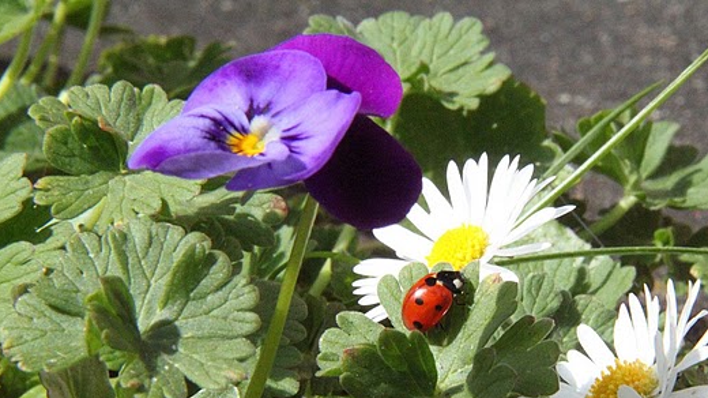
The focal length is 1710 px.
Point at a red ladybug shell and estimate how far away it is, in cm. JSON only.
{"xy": [430, 299], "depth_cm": 17.4}
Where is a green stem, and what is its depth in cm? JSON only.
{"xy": [658, 251], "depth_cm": 18.8}
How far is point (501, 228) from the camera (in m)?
0.20
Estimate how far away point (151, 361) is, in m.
0.16
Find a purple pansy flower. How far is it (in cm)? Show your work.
Location: (297, 130)
Edge pixels: (155, 130), (414, 160)
Size in the image = √((414 - 155)² + (160 - 130)²) = 261 px
True size ≈ 2.6 cm
Depth = focal length × true size / size in the image = 1710 × 2.6 / 261 = 17.0 cm
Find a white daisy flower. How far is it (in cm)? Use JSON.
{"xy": [616, 390], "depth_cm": 18.2}
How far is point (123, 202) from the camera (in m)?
0.18
